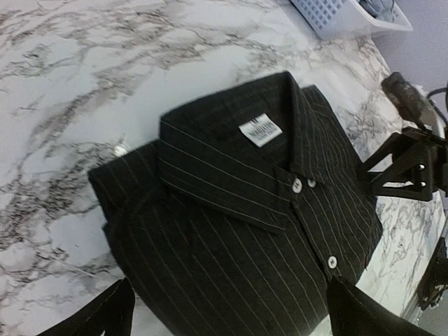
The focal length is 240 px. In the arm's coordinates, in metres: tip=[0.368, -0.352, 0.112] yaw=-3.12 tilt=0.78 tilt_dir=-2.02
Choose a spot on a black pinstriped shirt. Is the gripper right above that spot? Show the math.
Black pinstriped shirt: at (231, 232)
Going straight down, the gripper lands at: (191, 271)
Gap right in the picture ≈ 0.028 m
Gap up in the picture ≈ 0.027 m
Picture right, in the arm's axes = (cos(yaw), sin(yaw)) = (cos(-3.12), sin(-3.12)) = (-1.000, -0.022)
Picture up, in the arm's axes = (-sin(yaw), cos(yaw)) = (0.022, -1.000)
Move = gap right × picture right + gap up × picture up = 0.028 × (-1.000, -0.022) + 0.027 × (0.022, -1.000) = (-0.027, -0.028) m
New position = tip + move = (0.368, -0.352) + (-0.027, -0.028) = (0.341, -0.380) m
Length of the move = √((-0.027)² + (-0.028)²) = 0.039 m
Lined up (within 0.02 m)? 0.039 ≥ 0.02, so no
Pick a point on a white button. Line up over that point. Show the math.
White button: at (297, 183)
Going straight down, the gripper lands at: (191, 271)
Gap right in the picture ≈ 0.082 m
Gap up in the picture ≈ 0.064 m
Picture right, in the arm's axes = (cos(yaw), sin(yaw)) = (cos(-3.12), sin(-3.12)) = (-1.000, -0.022)
Picture up, in the arm's axes = (-sin(yaw), cos(yaw)) = (0.022, -1.000)
Move = gap right × picture right + gap up × picture up = 0.082 × (-1.000, -0.022) + 0.064 × (0.022, -1.000) = (-0.081, -0.066) m
New position = tip + move = (0.368, -0.352) + (-0.081, -0.066) = (0.287, -0.418) m
Length of the move = √((-0.081)² + (-0.066)²) = 0.104 m
Lined up before the move (within 0.02 m)? 0.104 ≥ 0.02, so no
